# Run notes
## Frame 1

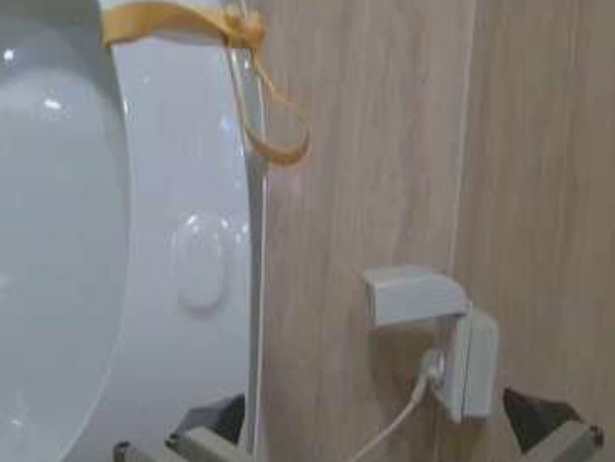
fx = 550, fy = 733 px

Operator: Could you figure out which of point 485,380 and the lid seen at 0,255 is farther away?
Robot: point 485,380
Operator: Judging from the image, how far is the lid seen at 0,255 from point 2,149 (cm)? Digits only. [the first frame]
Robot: 5.9
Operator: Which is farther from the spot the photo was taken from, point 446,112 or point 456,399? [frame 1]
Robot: point 446,112
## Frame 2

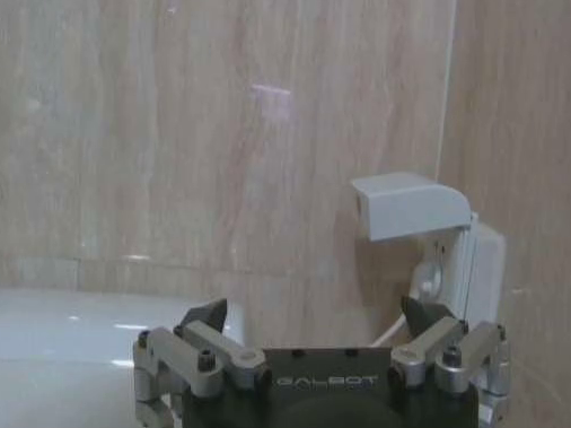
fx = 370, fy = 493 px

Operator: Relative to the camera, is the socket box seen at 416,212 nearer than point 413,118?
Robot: Yes.
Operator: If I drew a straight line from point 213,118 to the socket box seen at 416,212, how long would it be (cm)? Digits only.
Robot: 25.2
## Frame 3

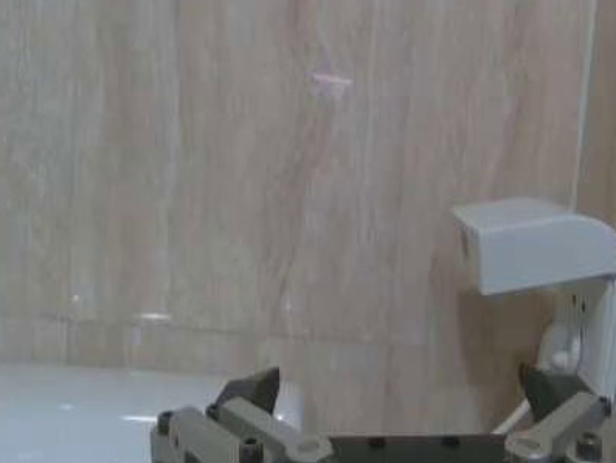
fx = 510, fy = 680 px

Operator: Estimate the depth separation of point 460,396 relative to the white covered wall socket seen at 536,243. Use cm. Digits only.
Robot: 12.6
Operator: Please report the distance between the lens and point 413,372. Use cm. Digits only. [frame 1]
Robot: 70.6
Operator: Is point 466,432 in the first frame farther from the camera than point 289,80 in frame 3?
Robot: Yes.
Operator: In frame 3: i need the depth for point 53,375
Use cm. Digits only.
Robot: 43.1
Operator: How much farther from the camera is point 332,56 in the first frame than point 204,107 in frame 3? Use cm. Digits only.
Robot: 27.4
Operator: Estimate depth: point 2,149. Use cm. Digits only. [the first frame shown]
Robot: 42.3
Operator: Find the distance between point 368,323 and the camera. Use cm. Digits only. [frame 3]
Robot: 45.1
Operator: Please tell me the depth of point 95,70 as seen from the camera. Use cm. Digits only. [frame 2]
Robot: 43.5
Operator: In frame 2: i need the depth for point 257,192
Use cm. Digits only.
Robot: 45.5
